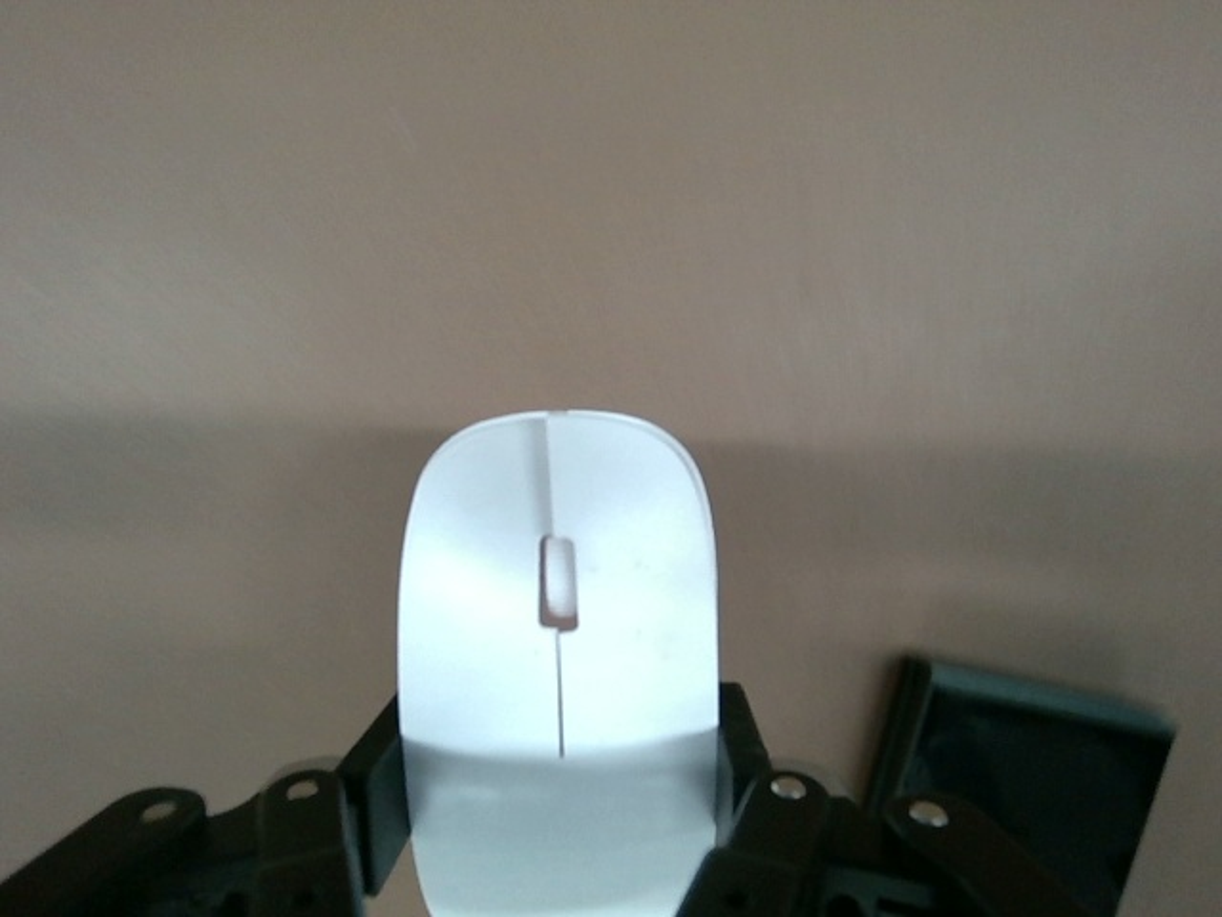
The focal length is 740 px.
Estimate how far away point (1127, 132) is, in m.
0.196
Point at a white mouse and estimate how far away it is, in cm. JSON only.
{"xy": [558, 612], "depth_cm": 13.7}
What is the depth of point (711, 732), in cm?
14.0
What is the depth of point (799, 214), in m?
0.194
